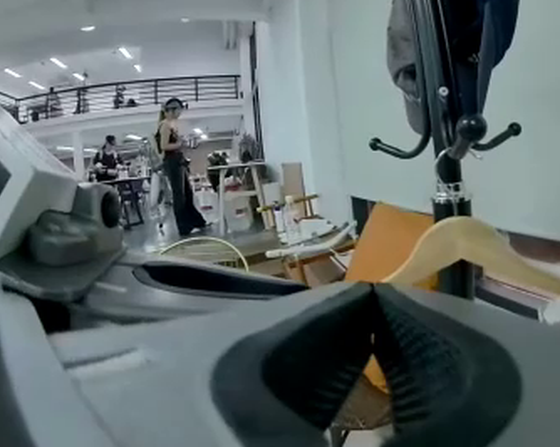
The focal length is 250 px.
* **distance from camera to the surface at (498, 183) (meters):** 0.526
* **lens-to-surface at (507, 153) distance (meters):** 0.473
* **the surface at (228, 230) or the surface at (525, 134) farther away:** surface at (228, 230)
